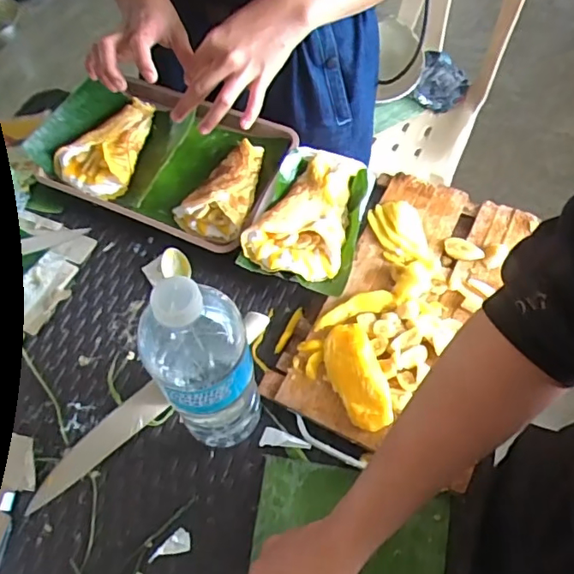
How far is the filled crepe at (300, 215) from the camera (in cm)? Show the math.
Endpoints: (325, 152), (301, 278)
Real size ≈ 15.3 cm
Size in the image = sqrt((325 - 301)^2 + (278 - 152)^2) = 128 px
Focal length ≈ 540 px
Distance = focal length * real size / size in the image = 540 * 15.3 / 128 = 64.5 cm
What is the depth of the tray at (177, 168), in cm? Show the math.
Endpoints: (47, 117), (268, 204)
Real size ≈ 31.1 cm
Size in the image = sqrt((268 - 47)^2 + (204 - 117)^2) = 238 px
Distance = focal length * real size / size in the image = 540 * 31.1 / 238 = 70.6 cm
